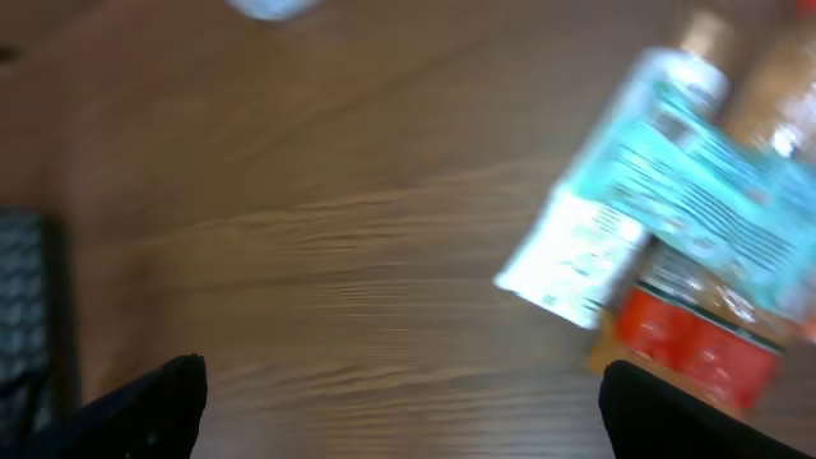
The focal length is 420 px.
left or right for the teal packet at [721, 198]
right
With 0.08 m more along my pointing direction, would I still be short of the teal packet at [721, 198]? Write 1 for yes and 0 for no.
1
